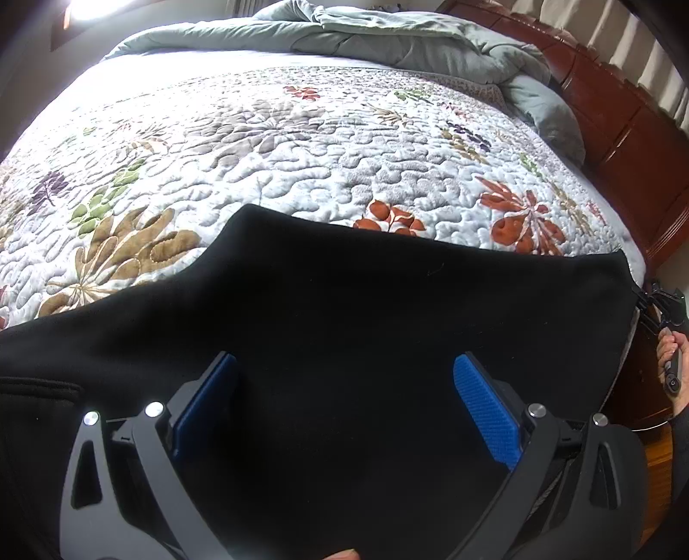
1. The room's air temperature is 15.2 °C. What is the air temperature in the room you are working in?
The room's air temperature is 15.2 °C.
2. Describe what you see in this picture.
A black piece of fabric, possibly a garment, is spread over a floral quilted bed with a pale grey-green cover and a dark reddish wooden headboard, while a hand holds another gripper at the right and two gripper fingers with blue pads reach in from below.
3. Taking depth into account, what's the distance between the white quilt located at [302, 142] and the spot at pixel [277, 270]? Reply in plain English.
Best guess: 166 millimeters.
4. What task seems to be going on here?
Handling or folding black clothing on a bed.
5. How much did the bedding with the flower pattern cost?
I can't tell its price from the photo.
